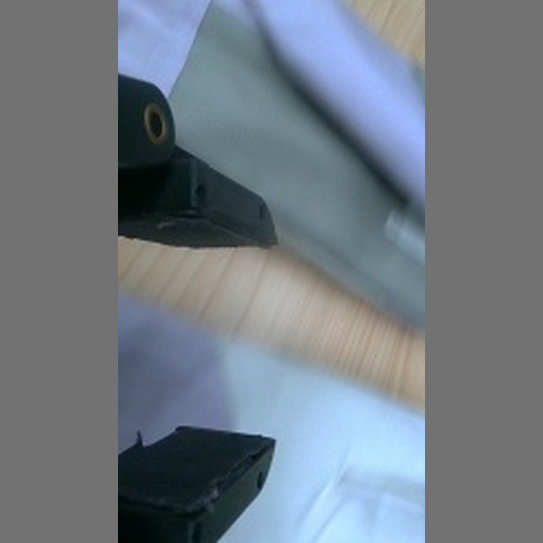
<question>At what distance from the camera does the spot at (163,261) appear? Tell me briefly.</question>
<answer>Somewhere near 179 millimetres.</answer>
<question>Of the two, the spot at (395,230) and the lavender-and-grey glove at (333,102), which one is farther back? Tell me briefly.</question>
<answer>That would be the spot at (395,230).</answer>
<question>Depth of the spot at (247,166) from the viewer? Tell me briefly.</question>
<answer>Approximately 170 millimetres.</answer>
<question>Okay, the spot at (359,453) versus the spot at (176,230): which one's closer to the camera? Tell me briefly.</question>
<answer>The spot at (176,230) is closest.</answer>
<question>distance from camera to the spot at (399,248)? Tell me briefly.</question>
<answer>That's 206 millimetres.</answer>
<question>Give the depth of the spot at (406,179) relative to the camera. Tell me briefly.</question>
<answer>Depth: 180 millimetres.</answer>
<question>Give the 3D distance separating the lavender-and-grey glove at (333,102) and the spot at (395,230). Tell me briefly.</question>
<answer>Approximately 60 millimetres.</answer>
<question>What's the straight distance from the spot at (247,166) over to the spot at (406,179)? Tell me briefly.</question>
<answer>I get 59 millimetres.</answer>
